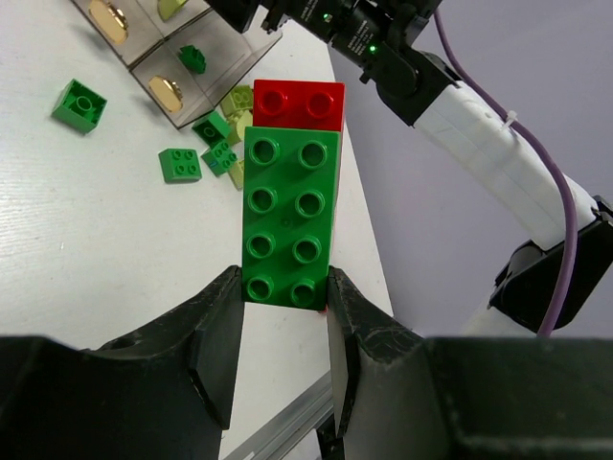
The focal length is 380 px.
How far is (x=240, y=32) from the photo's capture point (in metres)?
0.376

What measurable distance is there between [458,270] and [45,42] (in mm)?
733

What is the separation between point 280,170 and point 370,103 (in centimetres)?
74.1

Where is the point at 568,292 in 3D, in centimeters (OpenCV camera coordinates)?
(24.8, 5.4, 34.2)

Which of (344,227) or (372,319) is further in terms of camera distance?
(344,227)

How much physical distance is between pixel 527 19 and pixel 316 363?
0.664 metres

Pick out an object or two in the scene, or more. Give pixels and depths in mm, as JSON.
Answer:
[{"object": "green light", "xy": [373, 48], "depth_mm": 368}, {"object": "red brick", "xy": [299, 103], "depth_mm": 129}]

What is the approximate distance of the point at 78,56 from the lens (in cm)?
35.7

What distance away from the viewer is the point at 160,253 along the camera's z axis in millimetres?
388

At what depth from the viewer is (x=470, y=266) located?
73.9 centimetres

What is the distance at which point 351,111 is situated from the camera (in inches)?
32.65

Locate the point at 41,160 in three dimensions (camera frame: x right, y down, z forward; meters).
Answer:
(-0.219, -0.062, 0.316)

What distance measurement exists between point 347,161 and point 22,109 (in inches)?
21.74

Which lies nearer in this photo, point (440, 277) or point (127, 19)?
point (127, 19)

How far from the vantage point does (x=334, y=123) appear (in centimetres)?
12.9

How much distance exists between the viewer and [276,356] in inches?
19.43

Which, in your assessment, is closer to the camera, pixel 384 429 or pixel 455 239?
pixel 384 429

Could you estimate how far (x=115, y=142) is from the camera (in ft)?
1.220
